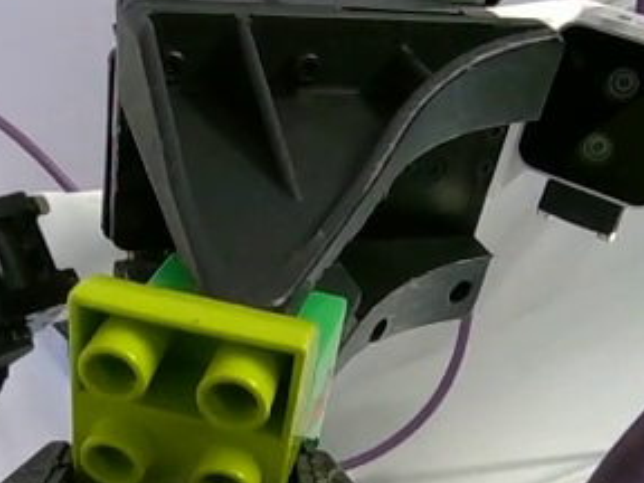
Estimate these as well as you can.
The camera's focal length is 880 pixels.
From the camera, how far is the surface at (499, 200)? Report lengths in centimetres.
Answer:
It's 110.9 centimetres away.
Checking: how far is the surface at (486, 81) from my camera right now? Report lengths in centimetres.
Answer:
Roughly 20.8 centimetres from the viewpoint.
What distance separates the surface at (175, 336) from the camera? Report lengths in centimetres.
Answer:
Around 12.0 centimetres.
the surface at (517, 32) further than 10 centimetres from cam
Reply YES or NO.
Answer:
YES
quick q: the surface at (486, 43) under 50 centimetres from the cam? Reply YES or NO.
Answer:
YES
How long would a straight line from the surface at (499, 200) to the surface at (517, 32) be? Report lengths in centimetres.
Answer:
That's roughly 90.9 centimetres.
